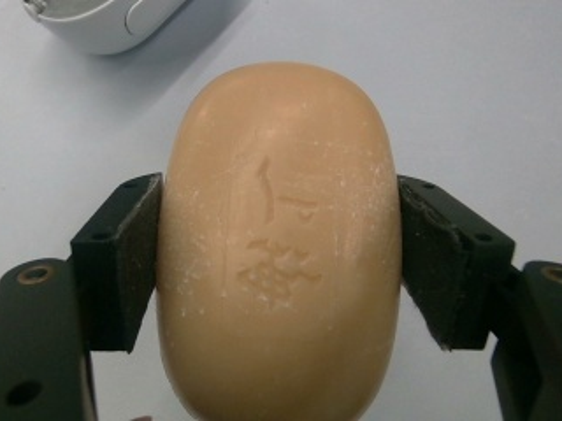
- By how much does the camera's distance to the dish at (97, 21) exceed its distance to point (527, 360)? I need it in millimeters. Answer in JSON.
- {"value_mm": 111}
- What is the direct line distance between point (450, 111) and the dish at (97, 21)? I need it in millimeters. Answer in JSON.
- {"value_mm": 187}
- Could you work out the distance between point (527, 360) and point (411, 146)? I need it in millimeters. Answer in JSON.
- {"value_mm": 154}
- checking depth order, point (306, 323) or point (41, 214) nearer the camera? Answer in JSON.
- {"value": "point (306, 323)"}
- How much is the distance from point (88, 32) to point (41, 214)? I need it in millimeters. Answer in JSON.
- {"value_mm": 100}
- At what distance from the camera does point (88, 32) appear? I need it in millimeters. Answer in JSON.
- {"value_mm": 182}
- What distance is point (450, 111) from the camera at? I need it in millimeters. Answer in JSON.
- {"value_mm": 212}
- How far off is point (406, 55) from whoever took this picture? I need it in millimeters. Answer in JSON.
- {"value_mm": 222}
